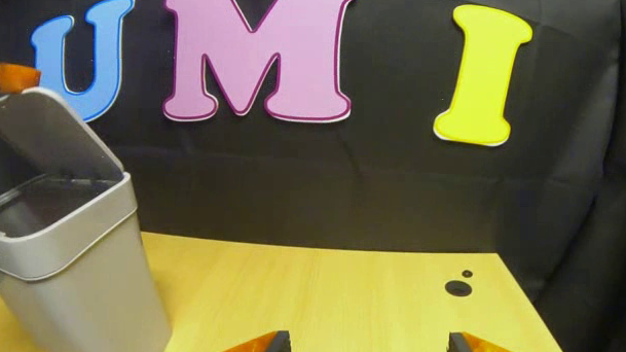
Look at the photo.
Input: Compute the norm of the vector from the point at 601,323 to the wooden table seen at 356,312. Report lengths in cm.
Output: About 63.2 cm, straight-line.
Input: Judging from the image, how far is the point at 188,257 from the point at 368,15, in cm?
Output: About 62.3 cm.
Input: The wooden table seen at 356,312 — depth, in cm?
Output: About 50.6 cm from the camera.
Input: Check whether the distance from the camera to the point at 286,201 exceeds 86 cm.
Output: no
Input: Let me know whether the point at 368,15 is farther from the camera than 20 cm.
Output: yes
